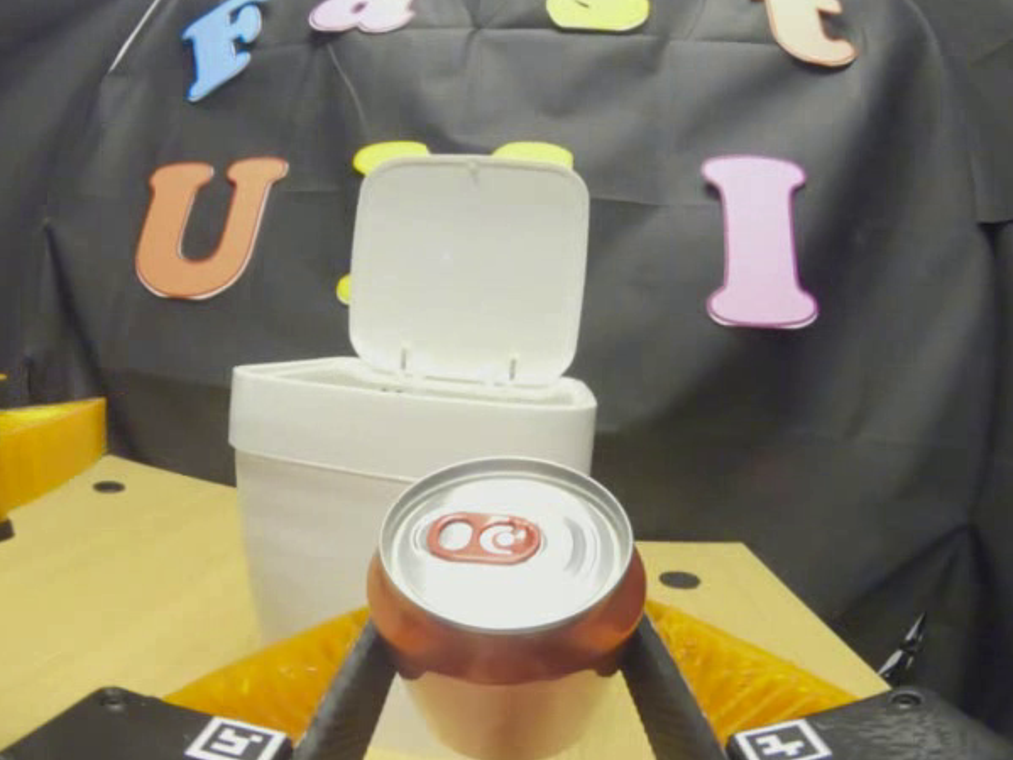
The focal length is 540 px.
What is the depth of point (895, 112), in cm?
65.3
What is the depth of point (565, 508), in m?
0.121
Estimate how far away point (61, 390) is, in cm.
81.5
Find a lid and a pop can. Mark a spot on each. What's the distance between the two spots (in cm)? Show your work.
Lid: pixel (474, 220), depth ≈ 41.5 cm
Pop can: pixel (503, 579), depth ≈ 10.6 cm
Gap across the image ≈ 18.8 cm
Depth gap = 41.5 - 10.6 = 30.9 cm
Straight-line distance = √(gap across the image² + depth gap²) = √(18.8² + 30.9²) = 36.2 cm
